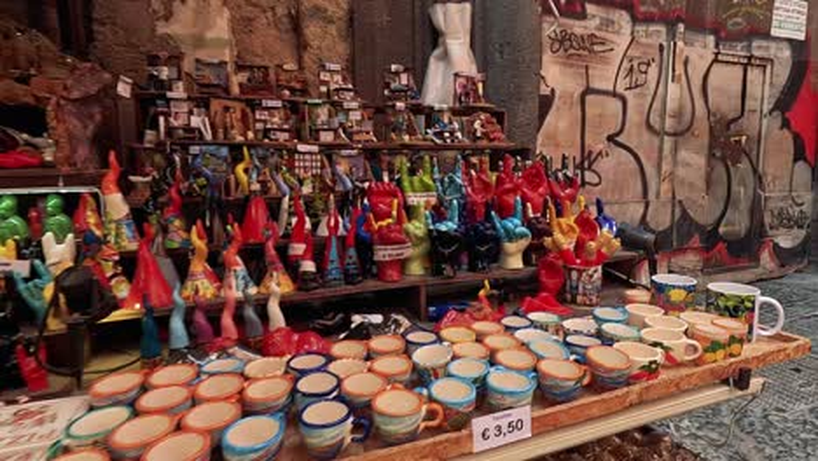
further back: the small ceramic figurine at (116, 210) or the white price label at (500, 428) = The small ceramic figurine.
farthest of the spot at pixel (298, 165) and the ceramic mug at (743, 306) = The spot at pixel (298, 165).
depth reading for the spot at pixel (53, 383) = 80.2 centimetres.
